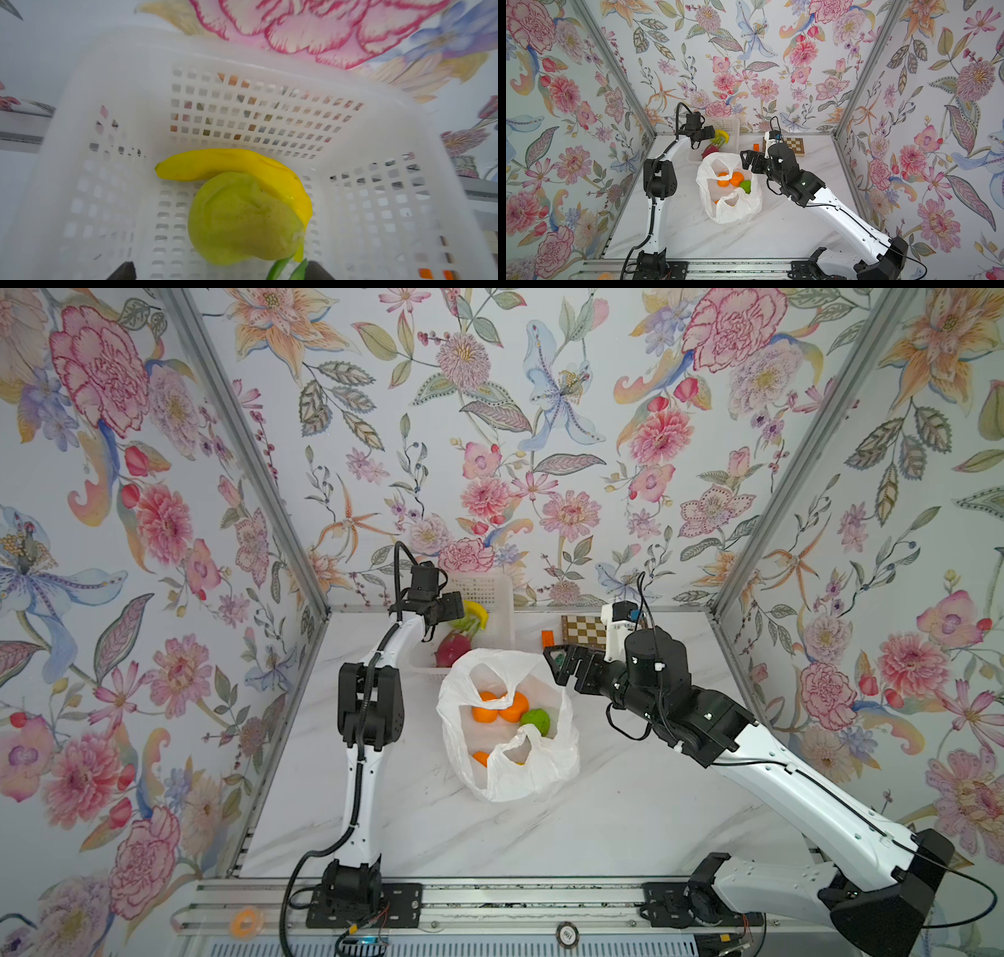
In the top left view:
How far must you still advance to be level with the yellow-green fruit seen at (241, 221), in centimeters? 4.6
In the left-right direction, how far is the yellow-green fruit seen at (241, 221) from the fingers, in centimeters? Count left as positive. -1.5
